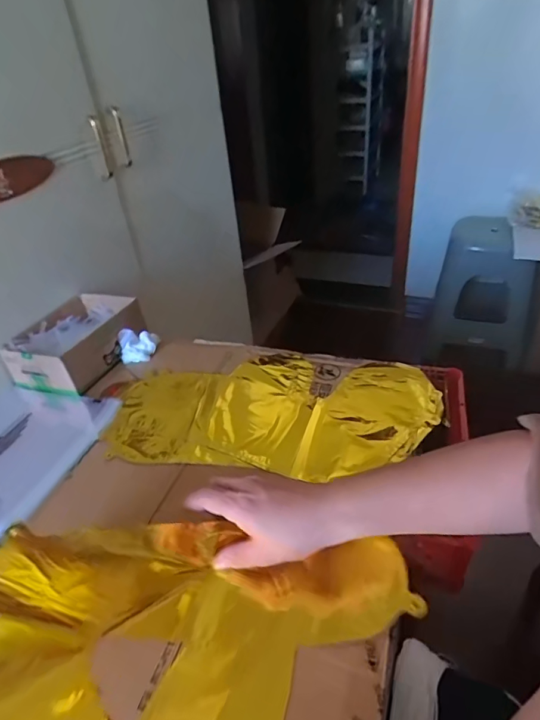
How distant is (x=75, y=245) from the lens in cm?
95.6

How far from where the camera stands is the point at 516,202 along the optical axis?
2.306 meters

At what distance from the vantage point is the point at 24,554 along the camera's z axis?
0.309m

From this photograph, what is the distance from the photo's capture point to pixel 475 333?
1991 mm

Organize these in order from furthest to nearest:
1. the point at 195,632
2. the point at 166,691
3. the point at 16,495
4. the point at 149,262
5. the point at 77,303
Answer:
the point at 149,262 > the point at 77,303 > the point at 16,495 > the point at 195,632 > the point at 166,691

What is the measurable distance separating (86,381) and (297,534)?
414 millimetres

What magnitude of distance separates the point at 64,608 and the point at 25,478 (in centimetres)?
40.0

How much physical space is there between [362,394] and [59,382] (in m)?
0.432

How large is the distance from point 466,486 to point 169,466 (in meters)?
0.312

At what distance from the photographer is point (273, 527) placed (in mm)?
363

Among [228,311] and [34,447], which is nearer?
[34,447]

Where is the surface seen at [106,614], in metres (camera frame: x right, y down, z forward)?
(-0.134, 0.209, 0.357)

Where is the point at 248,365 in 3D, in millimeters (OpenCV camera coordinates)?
(-31, 7, 641)

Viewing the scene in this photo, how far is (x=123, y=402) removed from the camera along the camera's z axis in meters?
0.615

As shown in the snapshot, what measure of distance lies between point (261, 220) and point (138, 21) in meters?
0.666

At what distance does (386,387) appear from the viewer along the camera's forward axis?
1.944 ft

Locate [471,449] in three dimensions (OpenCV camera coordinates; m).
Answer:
(0.176, 0.079, 0.381)

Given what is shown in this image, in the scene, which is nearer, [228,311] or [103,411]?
[103,411]

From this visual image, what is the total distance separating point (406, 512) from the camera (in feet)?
1.188

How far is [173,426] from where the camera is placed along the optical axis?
55.8 centimetres

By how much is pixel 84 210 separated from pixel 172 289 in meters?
0.399

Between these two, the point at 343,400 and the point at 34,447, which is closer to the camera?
the point at 343,400

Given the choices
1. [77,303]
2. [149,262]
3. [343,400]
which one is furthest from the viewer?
[149,262]
